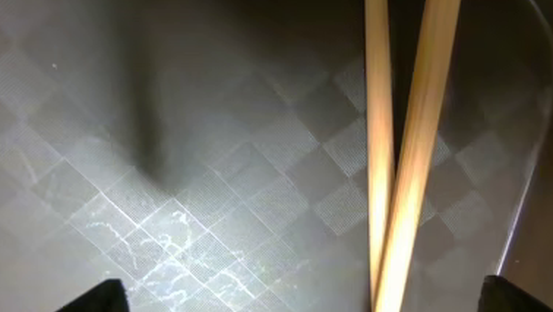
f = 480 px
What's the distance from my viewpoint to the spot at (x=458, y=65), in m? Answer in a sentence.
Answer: Its depth is about 0.114 m.
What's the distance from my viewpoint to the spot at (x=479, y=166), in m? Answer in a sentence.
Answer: Its depth is about 0.125 m.
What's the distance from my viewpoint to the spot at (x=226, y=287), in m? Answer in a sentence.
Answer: Its depth is about 0.134 m.
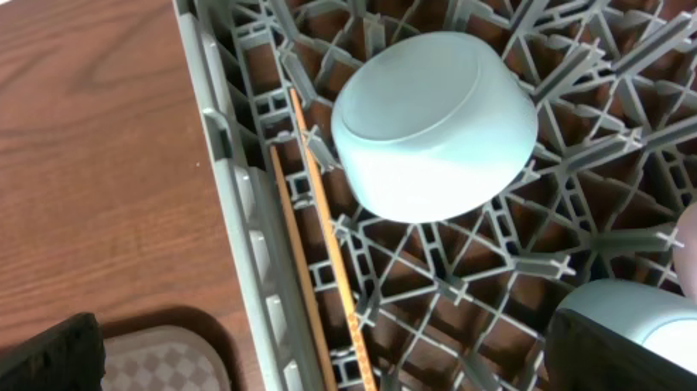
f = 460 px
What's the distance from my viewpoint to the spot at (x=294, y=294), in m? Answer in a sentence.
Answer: Its depth is about 0.306 m.
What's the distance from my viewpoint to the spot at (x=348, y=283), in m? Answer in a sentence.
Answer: Its depth is about 0.327 m.
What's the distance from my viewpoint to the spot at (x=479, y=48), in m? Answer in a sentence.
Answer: Its depth is about 0.245 m.
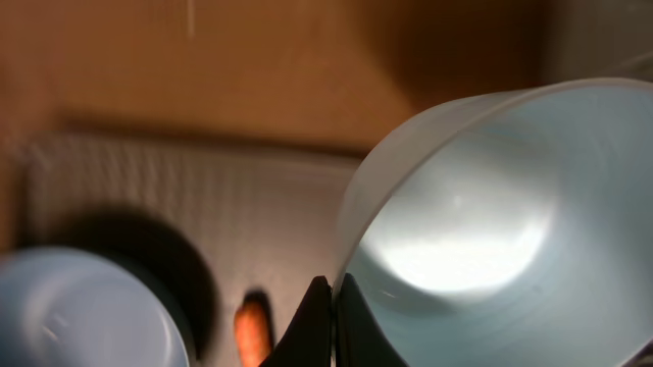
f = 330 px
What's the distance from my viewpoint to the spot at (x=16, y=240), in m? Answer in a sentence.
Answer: Its depth is about 0.321 m.
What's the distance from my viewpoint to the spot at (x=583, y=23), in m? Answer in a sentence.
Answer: Its depth is about 0.271 m.
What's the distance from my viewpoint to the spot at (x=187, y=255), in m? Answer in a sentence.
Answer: Its depth is about 0.309 m.
